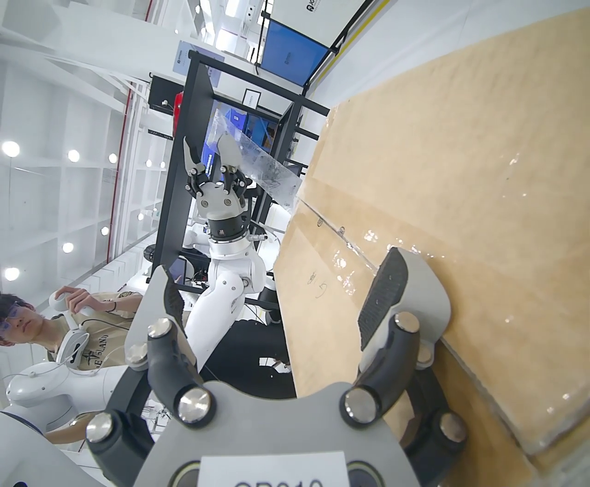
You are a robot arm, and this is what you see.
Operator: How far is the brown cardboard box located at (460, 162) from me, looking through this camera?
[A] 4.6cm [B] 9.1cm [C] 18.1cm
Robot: [B] 9.1cm
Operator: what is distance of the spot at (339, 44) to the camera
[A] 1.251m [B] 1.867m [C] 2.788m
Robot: [C] 2.788m
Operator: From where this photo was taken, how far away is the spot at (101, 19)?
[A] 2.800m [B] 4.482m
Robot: [A] 2.800m
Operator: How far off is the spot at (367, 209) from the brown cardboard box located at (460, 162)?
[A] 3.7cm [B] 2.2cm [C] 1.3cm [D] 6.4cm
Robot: [D] 6.4cm
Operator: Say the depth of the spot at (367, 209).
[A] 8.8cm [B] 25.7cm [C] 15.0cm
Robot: [C] 15.0cm
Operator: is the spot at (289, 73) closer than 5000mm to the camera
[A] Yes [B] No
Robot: [A] Yes
